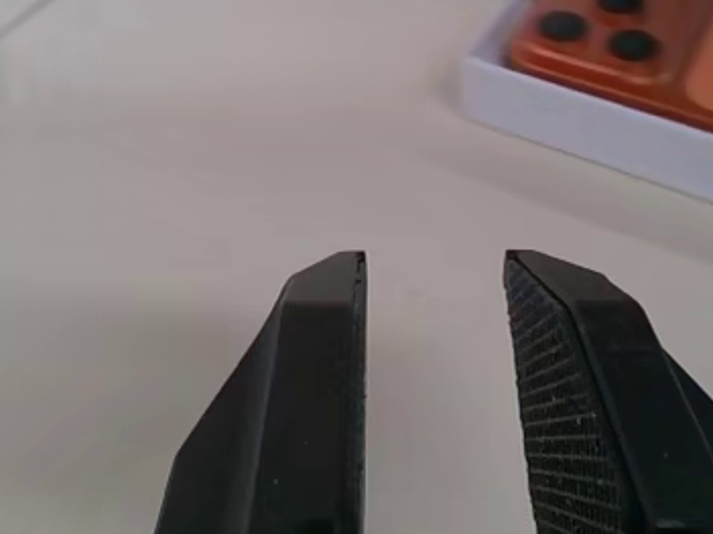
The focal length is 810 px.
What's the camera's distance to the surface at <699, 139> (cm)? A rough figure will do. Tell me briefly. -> The surface at <699, 139> is at a depth of 20 cm.
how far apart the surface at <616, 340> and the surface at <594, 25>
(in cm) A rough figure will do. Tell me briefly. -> distance from the surface at <616, 340> to the surface at <594, 25> is roughly 17 cm
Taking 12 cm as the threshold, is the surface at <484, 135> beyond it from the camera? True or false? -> true
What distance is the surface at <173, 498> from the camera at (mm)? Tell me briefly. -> From the lens, the surface at <173, 498> is about 65 mm away.
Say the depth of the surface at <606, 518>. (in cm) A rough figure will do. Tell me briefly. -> The estimated depth of the surface at <606, 518> from the camera is 6 cm.
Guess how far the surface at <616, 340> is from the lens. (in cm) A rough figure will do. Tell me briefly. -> From the viewpoint of this photo, the surface at <616, 340> is 7 cm away.
